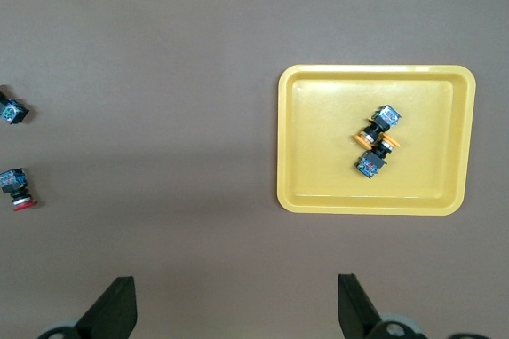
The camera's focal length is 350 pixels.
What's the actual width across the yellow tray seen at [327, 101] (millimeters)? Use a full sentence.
The real-world width of the yellow tray seen at [327, 101] is close to 334 millimeters.
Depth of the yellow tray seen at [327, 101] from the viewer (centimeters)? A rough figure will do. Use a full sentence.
The distance from the camera to the yellow tray seen at [327, 101] is 62 centimeters.
